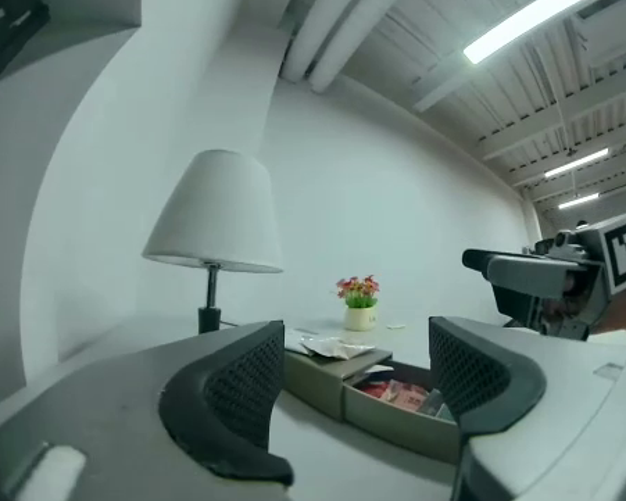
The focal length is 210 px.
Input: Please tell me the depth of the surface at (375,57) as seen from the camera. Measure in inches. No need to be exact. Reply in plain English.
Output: The distance between the lens and the surface at (375,57) is 59 in.
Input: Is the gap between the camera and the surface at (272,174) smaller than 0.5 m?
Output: No
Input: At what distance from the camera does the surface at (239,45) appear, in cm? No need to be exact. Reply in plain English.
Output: Seen from the camera, the surface at (239,45) lies at a depth of 97 cm.
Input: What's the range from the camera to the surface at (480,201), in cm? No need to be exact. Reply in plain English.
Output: Relative to the camera, the surface at (480,201) sits at a depth of 236 cm.
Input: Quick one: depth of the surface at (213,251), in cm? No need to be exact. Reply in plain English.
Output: From the viewpoint of this photo, the surface at (213,251) is 24 cm away.
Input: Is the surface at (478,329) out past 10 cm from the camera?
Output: No
